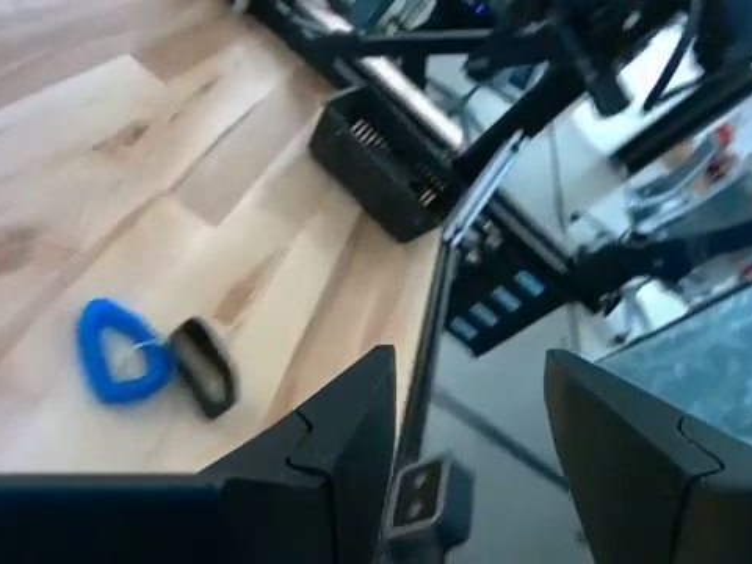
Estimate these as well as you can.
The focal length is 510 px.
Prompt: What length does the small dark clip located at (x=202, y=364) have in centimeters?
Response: 5.4

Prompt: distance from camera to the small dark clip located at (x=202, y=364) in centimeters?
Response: 27.9

